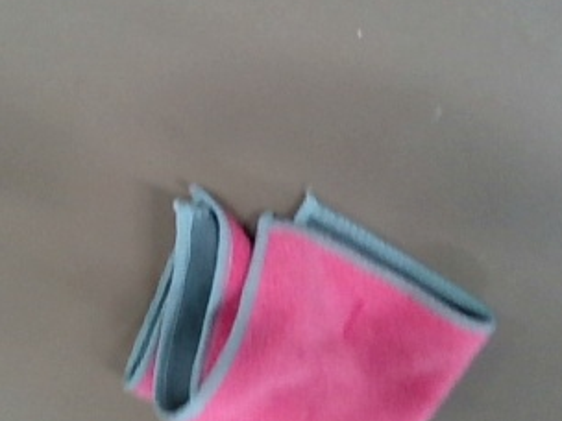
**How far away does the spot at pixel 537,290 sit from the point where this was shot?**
34.8 cm.

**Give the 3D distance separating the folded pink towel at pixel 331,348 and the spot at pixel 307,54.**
13.4 cm.

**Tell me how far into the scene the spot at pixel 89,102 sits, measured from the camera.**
30.4 cm.

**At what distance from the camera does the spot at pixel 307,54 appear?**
30.3 cm.

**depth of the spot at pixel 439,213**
33.2 cm.

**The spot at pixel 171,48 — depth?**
29.8 cm.

